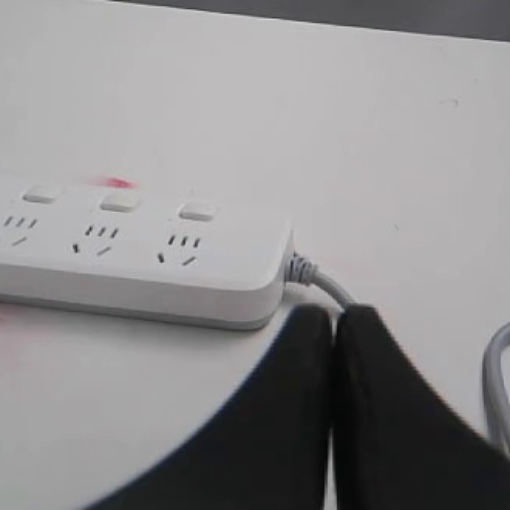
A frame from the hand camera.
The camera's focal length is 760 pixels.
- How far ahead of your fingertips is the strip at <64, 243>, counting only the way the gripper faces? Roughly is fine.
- About 0.25 meters, forward only.
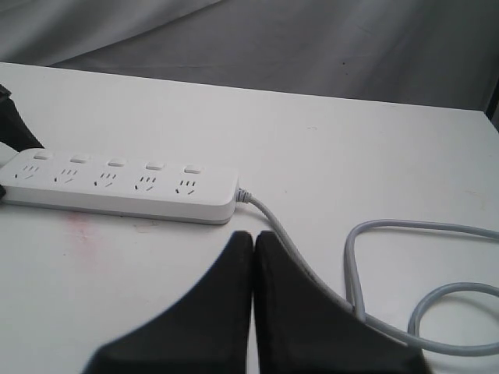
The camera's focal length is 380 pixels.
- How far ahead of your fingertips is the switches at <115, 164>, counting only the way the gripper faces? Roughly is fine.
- About 0.30 meters, forward only.
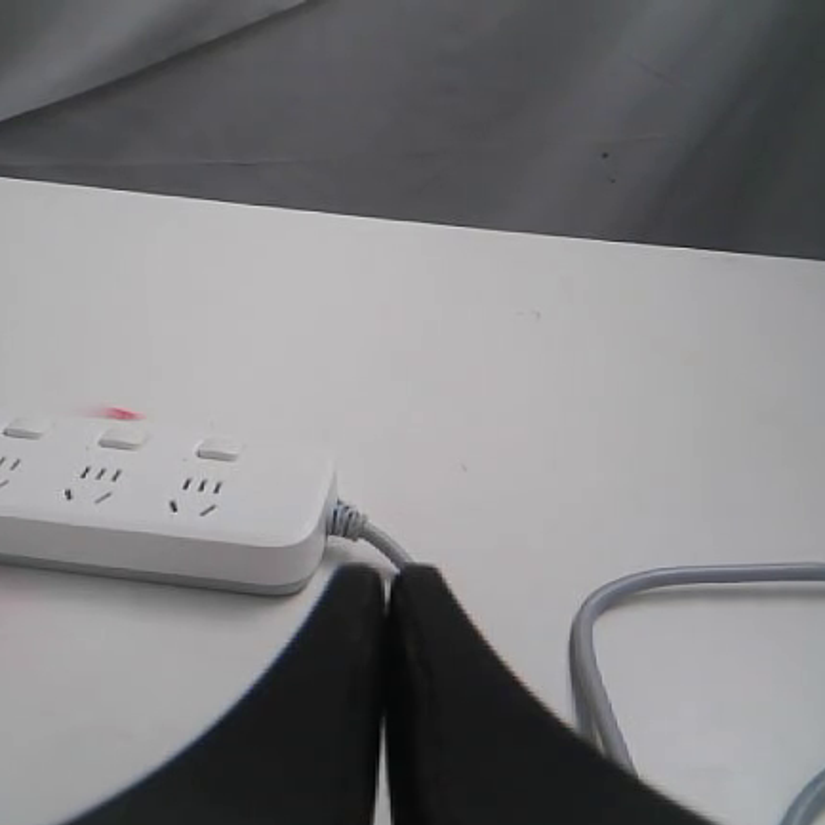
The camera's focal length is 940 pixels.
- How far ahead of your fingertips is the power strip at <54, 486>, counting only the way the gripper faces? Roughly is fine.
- About 0.25 meters, forward only.
